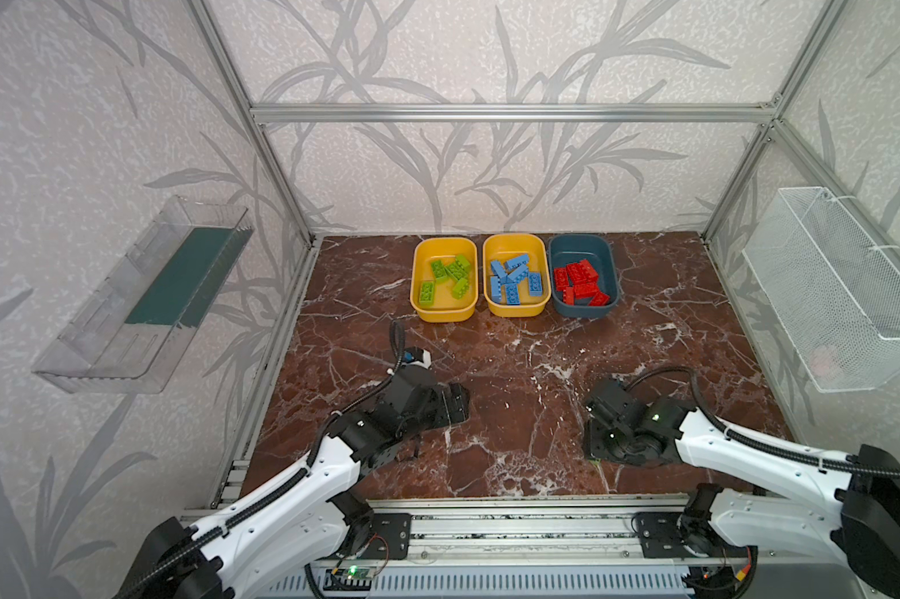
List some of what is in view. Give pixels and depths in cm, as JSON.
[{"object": "white wire mesh basket", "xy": [843, 312], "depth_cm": 65.8}, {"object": "teal plastic bin", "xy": [603, 261], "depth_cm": 113.7}]
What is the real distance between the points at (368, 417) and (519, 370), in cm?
42.1
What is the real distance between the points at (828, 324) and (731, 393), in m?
0.237
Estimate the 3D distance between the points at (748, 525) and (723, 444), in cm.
15.5
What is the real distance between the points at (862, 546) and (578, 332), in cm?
64.2
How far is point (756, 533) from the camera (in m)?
0.571
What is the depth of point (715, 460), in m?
0.534
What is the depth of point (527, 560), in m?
0.730
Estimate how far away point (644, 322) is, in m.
1.047
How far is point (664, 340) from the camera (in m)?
1.012
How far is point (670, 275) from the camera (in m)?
1.153
